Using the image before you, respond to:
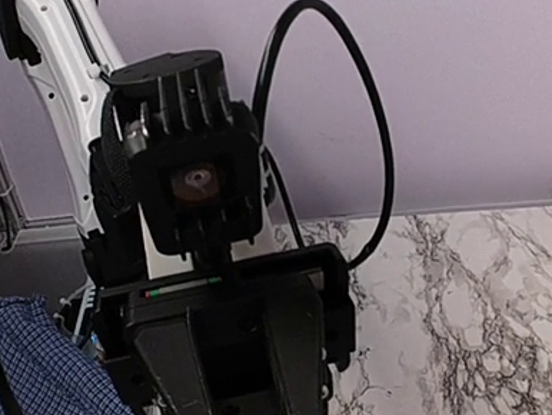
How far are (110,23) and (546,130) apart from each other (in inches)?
28.14

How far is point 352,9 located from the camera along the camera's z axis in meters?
0.63

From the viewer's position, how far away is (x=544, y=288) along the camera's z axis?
59.7cm

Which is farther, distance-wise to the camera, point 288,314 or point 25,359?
point 25,359

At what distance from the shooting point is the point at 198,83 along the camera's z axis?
0.426 ft

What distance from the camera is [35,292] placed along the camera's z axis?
64.2cm

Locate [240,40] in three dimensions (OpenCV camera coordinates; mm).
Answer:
(-50, -227, 649)

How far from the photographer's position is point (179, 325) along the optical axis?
16.1 centimetres

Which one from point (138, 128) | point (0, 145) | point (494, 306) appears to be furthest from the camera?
point (0, 145)

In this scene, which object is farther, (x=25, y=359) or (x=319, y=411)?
(x=25, y=359)

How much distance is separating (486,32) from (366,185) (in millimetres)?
312

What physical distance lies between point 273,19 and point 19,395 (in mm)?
555

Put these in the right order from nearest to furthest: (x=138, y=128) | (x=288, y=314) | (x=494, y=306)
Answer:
1. (x=138, y=128)
2. (x=288, y=314)
3. (x=494, y=306)

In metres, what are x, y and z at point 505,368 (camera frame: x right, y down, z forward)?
(0.261, 0.182, 0.499)

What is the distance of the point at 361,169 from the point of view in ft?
2.54

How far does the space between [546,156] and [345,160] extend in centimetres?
37.5

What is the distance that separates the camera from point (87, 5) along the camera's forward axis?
1.188 feet

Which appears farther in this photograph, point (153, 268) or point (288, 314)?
point (153, 268)

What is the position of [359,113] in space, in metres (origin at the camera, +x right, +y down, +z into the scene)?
(0.124, -0.141, 0.722)

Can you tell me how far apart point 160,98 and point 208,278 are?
0.267ft

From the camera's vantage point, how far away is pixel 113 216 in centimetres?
29.2

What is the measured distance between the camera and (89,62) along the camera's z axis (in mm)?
340

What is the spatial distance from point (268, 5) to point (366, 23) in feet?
0.45
